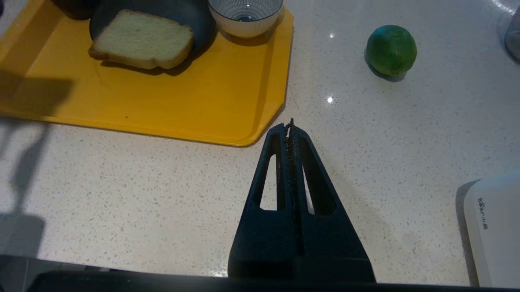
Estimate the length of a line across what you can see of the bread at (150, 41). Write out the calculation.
True span ≈ 13.3 cm
Opposite edges: (100, 32), (190, 49)
Span in pixels = sqrt((190 - 100)^2 + (49 - 32)^2) = 92 px
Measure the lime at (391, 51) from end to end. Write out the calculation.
True span ≈ 7.0 cm
Opposite edges: (391, 25), (391, 75)
Span in pixels = 75 - 25 = 50 px
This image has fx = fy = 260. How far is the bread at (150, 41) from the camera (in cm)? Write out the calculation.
Distance from the camera = focal length * true span / span in pixels = 260 * 13.3 / 92 = 37.6 cm
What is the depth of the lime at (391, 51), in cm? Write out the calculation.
Distance from the camera = focal length * true span / span in pixels = 260 * 7.0 / 50 = 36.4 cm
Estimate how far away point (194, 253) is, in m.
0.293
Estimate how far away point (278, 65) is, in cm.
36.3
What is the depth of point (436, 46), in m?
0.425
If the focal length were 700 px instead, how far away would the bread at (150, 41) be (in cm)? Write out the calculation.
Distance from the camera = focal length * true span / span in pixels = 700 * 13.3 / 92 = 101.2 cm
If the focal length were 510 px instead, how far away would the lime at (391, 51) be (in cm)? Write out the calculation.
Distance from the camera = focal length * true span / span in pixels = 510 * 7.0 / 50 = 71.4 cm
